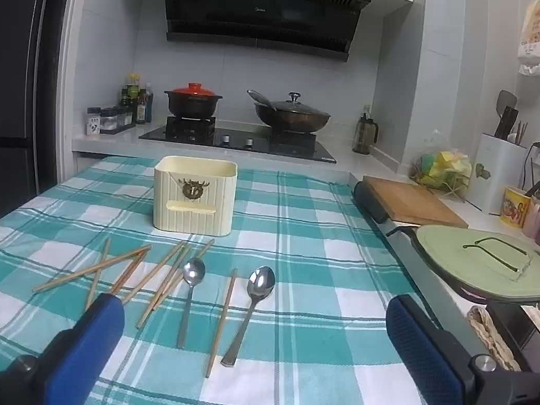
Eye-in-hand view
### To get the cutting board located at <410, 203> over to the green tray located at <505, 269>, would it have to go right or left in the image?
Right

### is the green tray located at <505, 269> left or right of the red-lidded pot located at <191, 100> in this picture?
Right

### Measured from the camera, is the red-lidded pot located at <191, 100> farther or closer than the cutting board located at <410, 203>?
Farther

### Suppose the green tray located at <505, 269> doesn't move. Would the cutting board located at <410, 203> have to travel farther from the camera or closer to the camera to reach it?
Closer

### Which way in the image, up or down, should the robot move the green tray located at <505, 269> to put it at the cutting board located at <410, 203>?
Up

